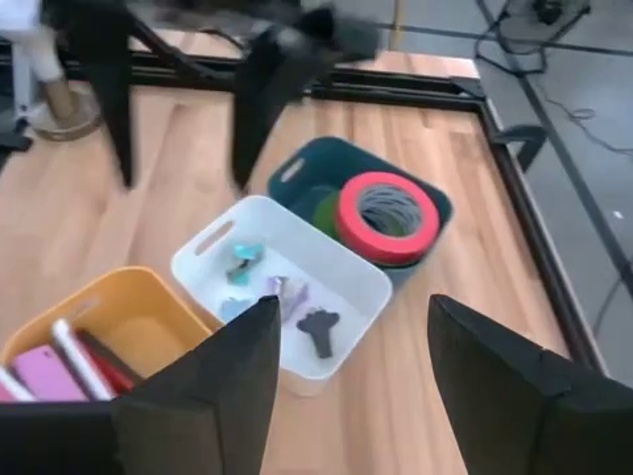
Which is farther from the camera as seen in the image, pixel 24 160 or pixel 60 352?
pixel 24 160

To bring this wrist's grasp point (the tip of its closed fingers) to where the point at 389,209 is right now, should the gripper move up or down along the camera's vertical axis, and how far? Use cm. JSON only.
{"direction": "up", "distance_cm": 5.5}

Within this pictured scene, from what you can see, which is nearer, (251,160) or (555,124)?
(251,160)

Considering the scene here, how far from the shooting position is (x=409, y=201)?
517 mm

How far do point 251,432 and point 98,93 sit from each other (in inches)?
6.07

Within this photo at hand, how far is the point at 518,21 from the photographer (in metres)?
2.461

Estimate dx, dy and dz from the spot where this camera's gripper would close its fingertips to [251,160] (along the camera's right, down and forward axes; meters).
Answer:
(-0.044, -0.059, 0.110)

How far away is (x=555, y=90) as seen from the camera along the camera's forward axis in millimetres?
2518

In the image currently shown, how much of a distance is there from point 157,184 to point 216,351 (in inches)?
22.11

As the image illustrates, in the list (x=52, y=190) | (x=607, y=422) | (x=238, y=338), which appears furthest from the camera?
(x=52, y=190)

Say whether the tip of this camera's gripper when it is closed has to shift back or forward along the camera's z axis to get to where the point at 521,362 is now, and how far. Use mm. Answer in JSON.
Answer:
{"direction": "back", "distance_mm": 41}

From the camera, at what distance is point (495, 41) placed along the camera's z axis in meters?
2.751

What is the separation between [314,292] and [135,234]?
23.7 centimetres

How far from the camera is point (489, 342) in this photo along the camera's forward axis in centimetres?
7.6

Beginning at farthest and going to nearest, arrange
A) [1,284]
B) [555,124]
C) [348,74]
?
1. [555,124]
2. [348,74]
3. [1,284]

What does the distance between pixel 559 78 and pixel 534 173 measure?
3.232 ft

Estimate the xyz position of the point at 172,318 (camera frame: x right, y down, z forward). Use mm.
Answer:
(-148, 83, 437)

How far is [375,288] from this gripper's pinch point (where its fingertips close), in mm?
348

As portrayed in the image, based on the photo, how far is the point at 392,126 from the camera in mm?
725

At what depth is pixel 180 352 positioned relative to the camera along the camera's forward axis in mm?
444

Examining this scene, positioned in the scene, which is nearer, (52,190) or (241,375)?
(241,375)

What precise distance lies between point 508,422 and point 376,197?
0.463m

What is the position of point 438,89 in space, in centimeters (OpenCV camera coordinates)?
(22.6, -27.5, 78.9)

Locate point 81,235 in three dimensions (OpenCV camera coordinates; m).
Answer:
(-0.290, -0.002, 0.523)

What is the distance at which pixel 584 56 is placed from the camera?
9.234 feet

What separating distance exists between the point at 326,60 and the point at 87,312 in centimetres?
34.2

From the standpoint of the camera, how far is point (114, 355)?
39.8 cm
